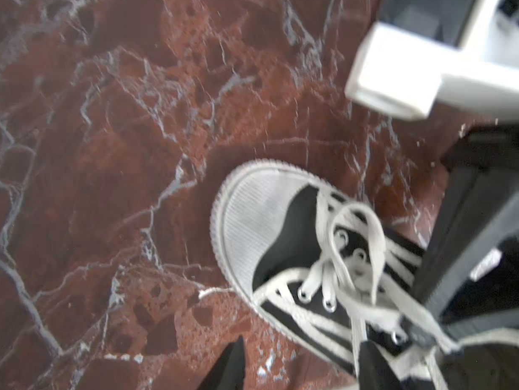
Find the depth of the sneaker near 312,261. No need to be exact.
=> 18 cm
By how much, and which way, is the sneaker near 312,261 off to the side of the gripper? No need to be exact.
=> right: 1 cm
